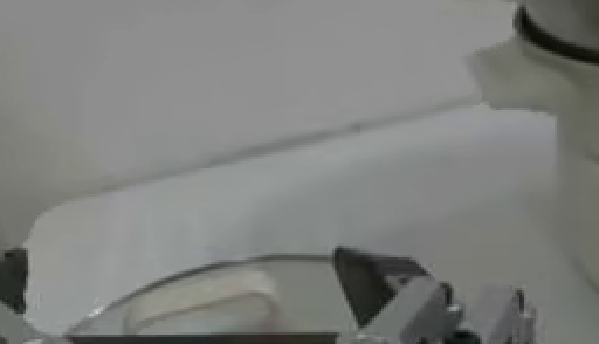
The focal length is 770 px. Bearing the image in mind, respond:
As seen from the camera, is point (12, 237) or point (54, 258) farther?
point (12, 237)

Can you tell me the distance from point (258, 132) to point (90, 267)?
231 mm

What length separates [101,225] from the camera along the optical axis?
0.692 m

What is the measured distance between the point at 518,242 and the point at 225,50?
32.9cm

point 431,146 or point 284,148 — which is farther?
point 284,148

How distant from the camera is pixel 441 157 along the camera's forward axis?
68.4cm

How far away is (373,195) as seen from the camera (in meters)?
0.649

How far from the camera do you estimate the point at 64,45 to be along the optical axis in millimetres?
722

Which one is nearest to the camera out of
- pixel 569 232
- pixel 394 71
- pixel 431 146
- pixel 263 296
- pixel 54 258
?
pixel 263 296

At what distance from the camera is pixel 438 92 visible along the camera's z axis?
776 millimetres

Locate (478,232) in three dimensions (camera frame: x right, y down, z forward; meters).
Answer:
(0.115, 0.039, 0.560)

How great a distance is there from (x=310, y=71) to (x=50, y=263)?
30.4cm

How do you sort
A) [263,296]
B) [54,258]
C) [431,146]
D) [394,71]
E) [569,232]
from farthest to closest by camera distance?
[394,71], [431,146], [54,258], [569,232], [263,296]

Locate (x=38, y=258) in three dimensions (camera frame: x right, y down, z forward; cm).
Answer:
(-22.7, 7.7, 65.6)

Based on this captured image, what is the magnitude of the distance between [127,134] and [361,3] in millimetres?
260

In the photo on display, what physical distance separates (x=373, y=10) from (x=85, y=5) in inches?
10.72

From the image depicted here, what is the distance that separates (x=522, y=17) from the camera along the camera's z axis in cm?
45.7

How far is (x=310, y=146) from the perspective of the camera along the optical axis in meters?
0.770

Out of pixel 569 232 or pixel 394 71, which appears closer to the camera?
pixel 569 232

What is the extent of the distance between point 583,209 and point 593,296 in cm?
5.7

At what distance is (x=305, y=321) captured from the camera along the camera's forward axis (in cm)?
50.1

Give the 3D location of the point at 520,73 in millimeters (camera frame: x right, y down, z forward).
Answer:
(110, -51, 421)

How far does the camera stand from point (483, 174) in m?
0.641
